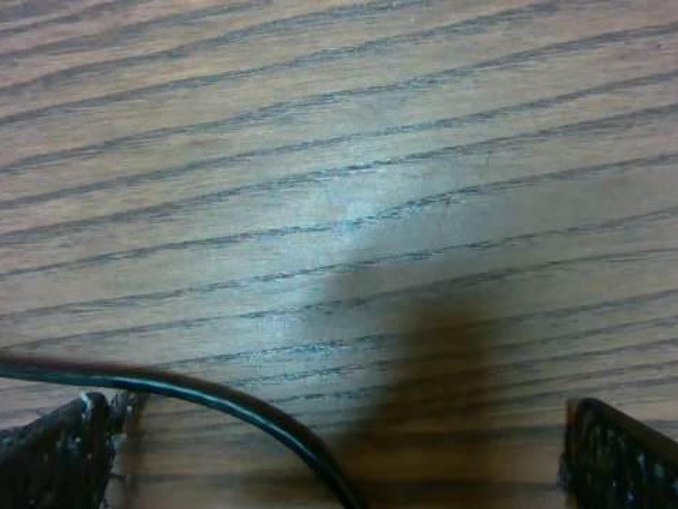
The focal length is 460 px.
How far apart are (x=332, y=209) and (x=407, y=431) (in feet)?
0.172

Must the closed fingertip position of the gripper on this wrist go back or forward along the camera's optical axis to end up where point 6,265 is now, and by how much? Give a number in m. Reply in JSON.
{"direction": "forward", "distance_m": 0.018}

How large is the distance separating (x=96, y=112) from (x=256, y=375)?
7.6cm

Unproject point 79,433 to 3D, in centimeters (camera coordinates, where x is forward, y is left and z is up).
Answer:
(8.5, 4.7, -3.3)

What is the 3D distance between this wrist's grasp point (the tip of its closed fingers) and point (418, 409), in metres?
0.017

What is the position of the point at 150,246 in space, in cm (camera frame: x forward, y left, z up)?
(11.0, 4.5, 0.2)

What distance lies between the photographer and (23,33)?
0.388 feet

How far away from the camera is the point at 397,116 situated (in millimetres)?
107

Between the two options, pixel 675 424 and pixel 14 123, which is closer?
pixel 675 424

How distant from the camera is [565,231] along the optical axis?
0.332ft

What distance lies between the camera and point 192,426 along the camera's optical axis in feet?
0.344

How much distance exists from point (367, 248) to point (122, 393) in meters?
0.066

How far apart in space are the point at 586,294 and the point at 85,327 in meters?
0.116

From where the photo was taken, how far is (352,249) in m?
0.105

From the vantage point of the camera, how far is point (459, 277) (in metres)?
0.102

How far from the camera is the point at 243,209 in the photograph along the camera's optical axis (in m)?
0.108

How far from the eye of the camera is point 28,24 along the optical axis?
4.66 inches

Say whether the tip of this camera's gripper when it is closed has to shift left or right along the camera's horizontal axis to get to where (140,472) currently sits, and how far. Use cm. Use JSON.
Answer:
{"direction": "left", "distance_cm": 4.7}

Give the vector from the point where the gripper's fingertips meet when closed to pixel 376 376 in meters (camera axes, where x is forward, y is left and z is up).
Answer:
(0.007, -0.006, 0.007)

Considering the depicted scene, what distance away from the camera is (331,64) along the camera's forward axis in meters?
0.110

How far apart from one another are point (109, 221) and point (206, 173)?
0.026 metres

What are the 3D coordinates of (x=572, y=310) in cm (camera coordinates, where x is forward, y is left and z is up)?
(10.0, -5.2, -1.2)

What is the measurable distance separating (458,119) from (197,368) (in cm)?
8.3
